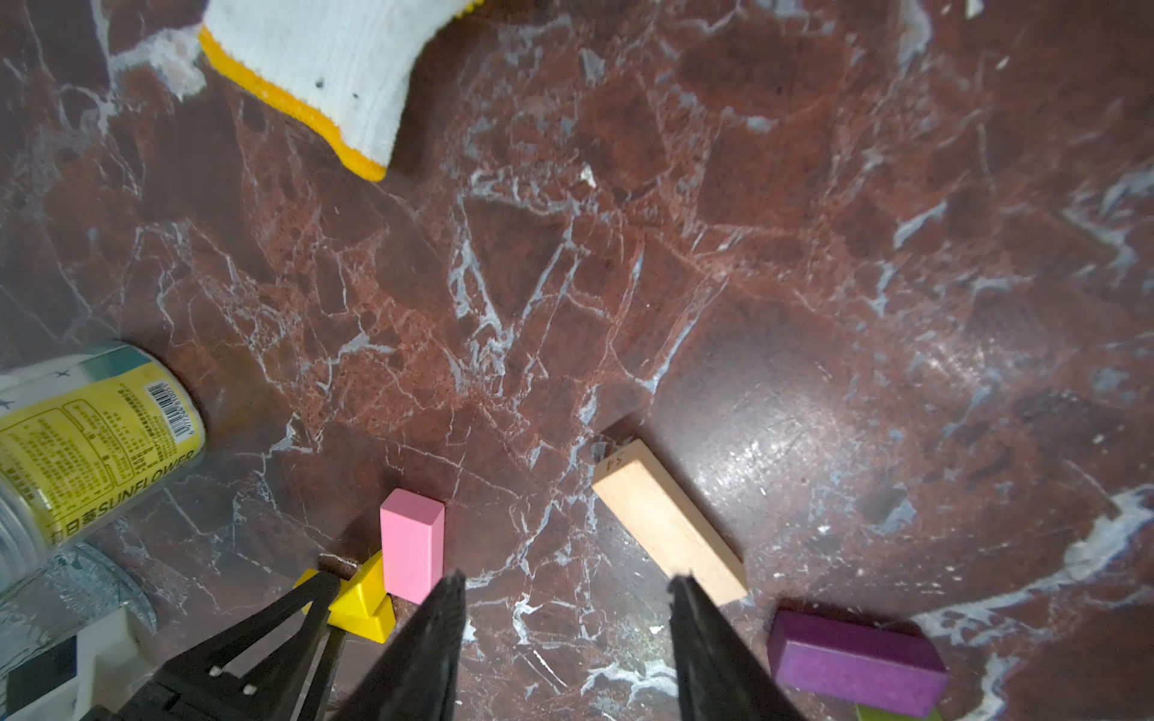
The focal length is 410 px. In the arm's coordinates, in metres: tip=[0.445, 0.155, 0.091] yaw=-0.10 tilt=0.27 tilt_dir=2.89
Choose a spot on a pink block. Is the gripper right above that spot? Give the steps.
Pink block: pixel (410, 514)
Going straight down, the gripper lands at: (620, 408)
Gap right in the image ~ -0.099 m
Gap up in the image ~ -0.065 m
Image right, in the arm's axes = (cos(yaw), sin(yaw)) = (cos(-0.10), sin(-0.10)) = (0.995, -0.100)
Image up, in the arm's axes = (-sin(yaw), cos(yaw)) = (0.100, 0.995)
Move = gap right * image right + gap up * image up = -0.099 * (0.995, -0.100) + (-0.065) * (0.100, 0.995) = (-0.105, -0.055) m
New position = tip + move = (0.445, 0.155) + (-0.105, -0.055) = (0.340, 0.100) m
Length of the move = sqrt((-0.105)**2 + (-0.055)**2) = 0.119 m
Lined up (within 0.02 m)? 0.119 >= 0.02, so no
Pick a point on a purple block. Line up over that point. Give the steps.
Purple block: pixel (883, 669)
Going straight down, the gripper lands at: (620, 408)
Gap right in the image ~ 0.117 m
Gap up in the image ~ -0.091 m
Image right, in the arm's axes = (cos(yaw), sin(yaw)) = (cos(-0.10), sin(-0.10)) = (0.995, -0.100)
Image up, in the arm's axes = (-sin(yaw), cos(yaw)) = (0.100, 0.995)
Move = gap right * image right + gap up * image up = 0.117 * (0.995, -0.100) + (-0.091) * (0.100, 0.995) = (0.107, -0.102) m
New position = tip + move = (0.445, 0.155) + (0.107, -0.102) = (0.552, 0.053) m
Length of the move = sqrt(0.107**2 + (-0.102)**2) = 0.148 m
Lined up before moving (within 0.02 m)? 0.148 >= 0.02, so no
